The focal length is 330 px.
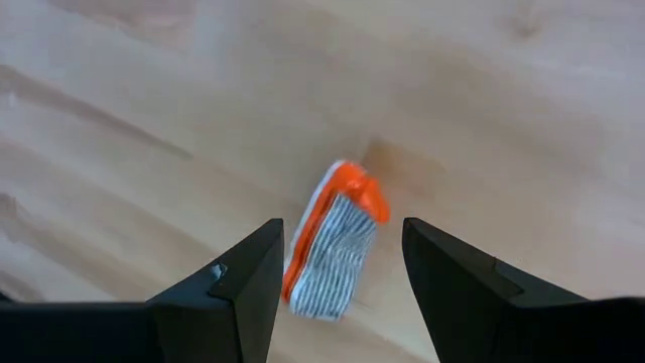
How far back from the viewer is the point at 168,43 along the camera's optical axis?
0.15m

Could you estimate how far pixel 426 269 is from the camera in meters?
0.09

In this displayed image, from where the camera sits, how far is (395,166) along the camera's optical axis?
137 millimetres

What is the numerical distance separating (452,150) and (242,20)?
0.10 meters

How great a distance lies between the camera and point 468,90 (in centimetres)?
12.0

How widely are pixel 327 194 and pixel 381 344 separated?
0.09m

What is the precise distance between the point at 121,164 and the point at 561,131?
212 millimetres

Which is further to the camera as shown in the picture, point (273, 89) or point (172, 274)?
point (172, 274)

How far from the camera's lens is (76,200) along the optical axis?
0.679ft

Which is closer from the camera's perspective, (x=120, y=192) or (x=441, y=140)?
(x=441, y=140)

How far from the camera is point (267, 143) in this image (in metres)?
0.15

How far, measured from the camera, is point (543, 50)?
10.9cm

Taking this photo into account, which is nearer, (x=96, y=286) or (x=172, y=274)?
(x=172, y=274)

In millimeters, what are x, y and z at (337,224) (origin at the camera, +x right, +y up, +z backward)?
(7, -18, -136)

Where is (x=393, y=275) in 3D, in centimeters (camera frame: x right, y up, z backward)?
(3.4, -4.5, -15.2)

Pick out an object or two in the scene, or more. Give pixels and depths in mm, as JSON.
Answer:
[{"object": "candy", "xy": [333, 241], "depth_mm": 138}]

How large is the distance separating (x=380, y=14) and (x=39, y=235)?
0.27 metres

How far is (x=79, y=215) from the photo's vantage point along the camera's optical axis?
21.0 cm
